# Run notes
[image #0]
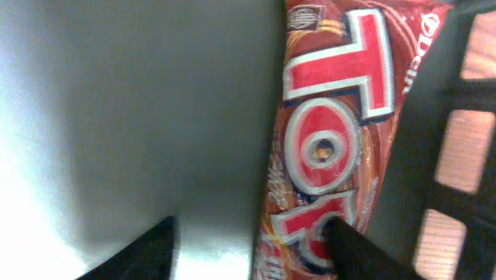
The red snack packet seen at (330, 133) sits 2 inches from the gripper's fingertips.
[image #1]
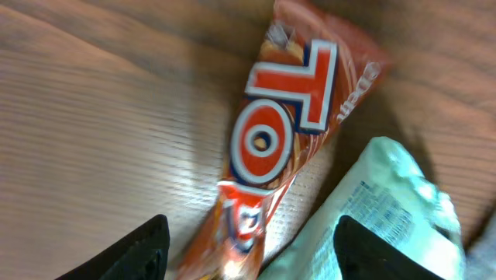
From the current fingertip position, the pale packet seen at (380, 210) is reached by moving 2 inches right, 0 inches up and 0 inches forward.
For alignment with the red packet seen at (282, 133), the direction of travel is right.
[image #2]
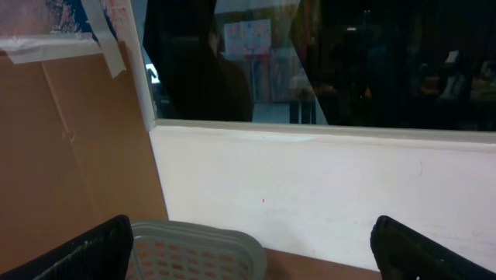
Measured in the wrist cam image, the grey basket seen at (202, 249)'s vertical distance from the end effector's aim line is 12 inches down.
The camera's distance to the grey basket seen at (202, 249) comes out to 17 inches.
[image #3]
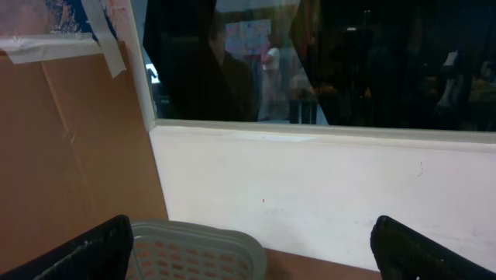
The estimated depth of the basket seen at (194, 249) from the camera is 18 inches.
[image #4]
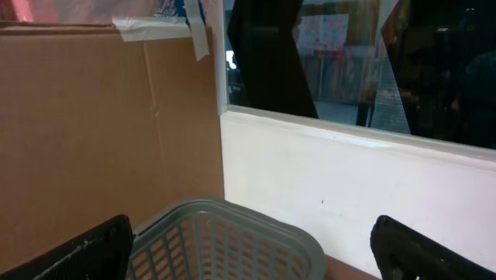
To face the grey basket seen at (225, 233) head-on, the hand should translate 2 inches left and 12 inches down.
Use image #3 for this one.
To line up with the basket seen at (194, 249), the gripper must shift left.
